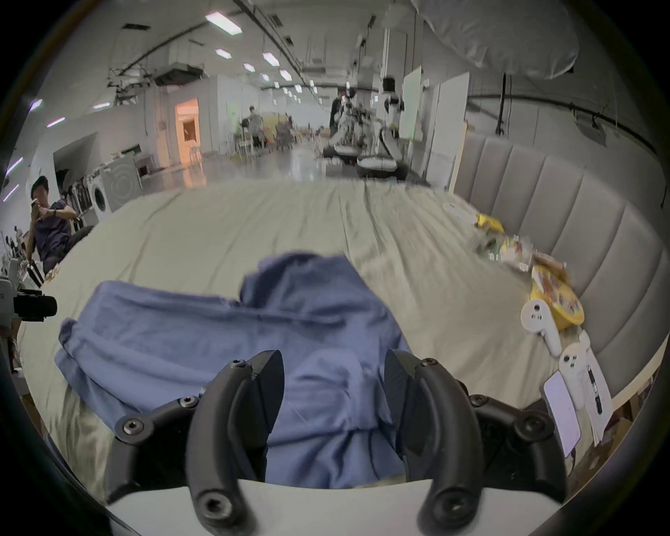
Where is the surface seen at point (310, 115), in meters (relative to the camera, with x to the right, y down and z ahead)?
(-0.767, -4.695, 4.875)

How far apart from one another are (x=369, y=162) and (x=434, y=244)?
2369mm

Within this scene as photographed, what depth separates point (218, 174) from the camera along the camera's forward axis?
128.86 inches

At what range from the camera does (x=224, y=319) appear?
24.4 centimetres

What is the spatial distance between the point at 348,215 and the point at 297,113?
6418mm

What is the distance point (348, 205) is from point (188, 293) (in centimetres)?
48.7

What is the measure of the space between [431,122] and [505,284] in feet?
11.192

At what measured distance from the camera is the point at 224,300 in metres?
0.269

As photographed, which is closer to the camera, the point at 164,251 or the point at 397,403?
the point at 397,403

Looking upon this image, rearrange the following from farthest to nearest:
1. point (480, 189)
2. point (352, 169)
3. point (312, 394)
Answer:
1. point (352, 169)
2. point (480, 189)
3. point (312, 394)

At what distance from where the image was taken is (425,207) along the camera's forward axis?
63.1 centimetres

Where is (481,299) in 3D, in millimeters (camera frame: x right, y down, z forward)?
(275, 59, 306)

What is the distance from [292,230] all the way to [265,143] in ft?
20.313

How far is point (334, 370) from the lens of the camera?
0.674 feet

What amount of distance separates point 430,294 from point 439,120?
323.5 centimetres

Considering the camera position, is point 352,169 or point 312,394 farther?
point 352,169

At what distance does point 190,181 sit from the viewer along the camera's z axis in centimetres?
307.9

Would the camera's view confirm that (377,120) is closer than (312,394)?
No

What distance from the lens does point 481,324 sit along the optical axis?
0.868 ft

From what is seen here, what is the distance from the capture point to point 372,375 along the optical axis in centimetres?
19.5

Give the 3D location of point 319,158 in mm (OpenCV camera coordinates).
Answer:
(-363, -2507, 4062)

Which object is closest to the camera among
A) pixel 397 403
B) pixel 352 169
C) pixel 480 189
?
pixel 397 403

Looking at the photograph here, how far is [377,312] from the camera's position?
26.6 cm
